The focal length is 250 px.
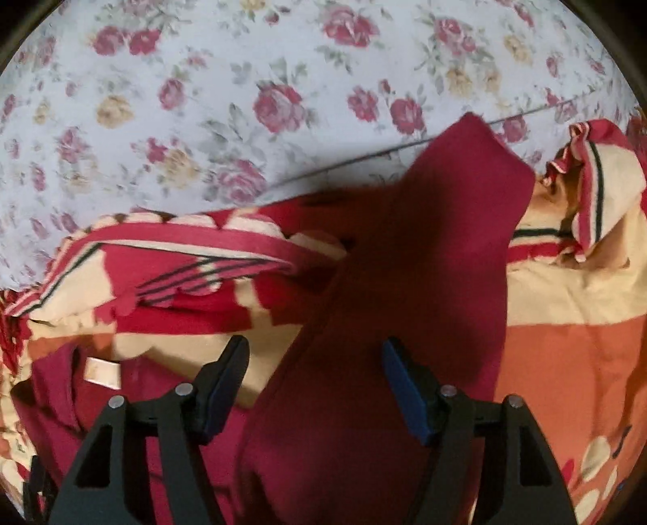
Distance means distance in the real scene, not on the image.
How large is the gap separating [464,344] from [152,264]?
0.194m

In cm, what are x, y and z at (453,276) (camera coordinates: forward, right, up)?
(12.1, 7.7, 0.0)

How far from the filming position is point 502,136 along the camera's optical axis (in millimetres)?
105

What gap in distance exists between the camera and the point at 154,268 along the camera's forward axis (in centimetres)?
14.3

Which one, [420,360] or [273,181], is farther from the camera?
[273,181]

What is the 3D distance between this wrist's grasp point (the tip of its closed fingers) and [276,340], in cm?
2.1

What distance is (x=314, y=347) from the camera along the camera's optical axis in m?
0.117

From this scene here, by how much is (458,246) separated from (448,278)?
20 mm

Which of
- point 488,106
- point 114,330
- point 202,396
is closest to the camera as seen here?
point 202,396

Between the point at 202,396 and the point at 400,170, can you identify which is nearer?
the point at 202,396

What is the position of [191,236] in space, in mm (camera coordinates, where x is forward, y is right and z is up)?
(124, -67, 22)

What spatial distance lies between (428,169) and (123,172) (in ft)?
0.594

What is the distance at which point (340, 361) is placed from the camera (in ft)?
0.369

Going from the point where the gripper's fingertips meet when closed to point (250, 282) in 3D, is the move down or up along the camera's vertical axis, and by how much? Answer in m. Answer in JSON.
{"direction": "up", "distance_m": 0.033}

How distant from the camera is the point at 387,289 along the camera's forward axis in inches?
4.87

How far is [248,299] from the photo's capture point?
0.140 meters

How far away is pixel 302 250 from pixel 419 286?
0.210 feet

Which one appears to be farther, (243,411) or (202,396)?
(243,411)

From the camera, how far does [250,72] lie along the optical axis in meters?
0.089

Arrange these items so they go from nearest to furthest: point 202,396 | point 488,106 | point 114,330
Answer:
1. point 202,396
2. point 488,106
3. point 114,330

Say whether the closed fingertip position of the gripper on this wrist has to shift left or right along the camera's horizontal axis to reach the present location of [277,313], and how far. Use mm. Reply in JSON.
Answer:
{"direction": "left", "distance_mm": 21}

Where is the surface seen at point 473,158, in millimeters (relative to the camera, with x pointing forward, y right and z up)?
(104, 88, 65)

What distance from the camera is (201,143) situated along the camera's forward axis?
11.0 cm

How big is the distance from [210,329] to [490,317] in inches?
6.36

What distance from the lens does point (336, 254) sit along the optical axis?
0.127 m

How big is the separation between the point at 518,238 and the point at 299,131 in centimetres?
15.8

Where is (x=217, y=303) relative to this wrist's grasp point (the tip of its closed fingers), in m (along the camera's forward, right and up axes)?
(0.013, -0.059, 0.020)
